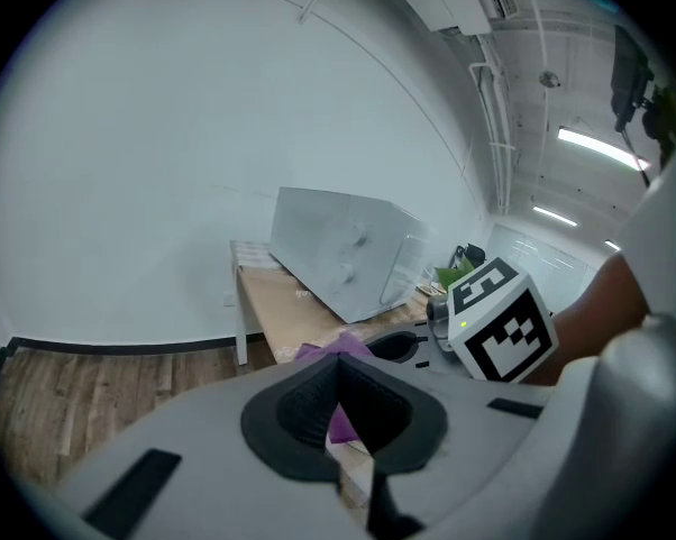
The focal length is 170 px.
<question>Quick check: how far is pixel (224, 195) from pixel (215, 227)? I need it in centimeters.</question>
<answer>Looks like 15.5 centimeters.</answer>
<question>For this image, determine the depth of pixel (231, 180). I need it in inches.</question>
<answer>Maybe 25.7 inches.</answer>
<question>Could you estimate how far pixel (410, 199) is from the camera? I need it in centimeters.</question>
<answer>Depth: 149.0 centimeters.</answer>
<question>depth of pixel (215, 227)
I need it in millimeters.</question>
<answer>Estimated at 689 millimeters.</answer>
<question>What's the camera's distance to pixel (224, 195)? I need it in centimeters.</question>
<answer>Around 66.0 centimeters.</answer>
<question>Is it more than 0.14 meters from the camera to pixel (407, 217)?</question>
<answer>Yes.</answer>
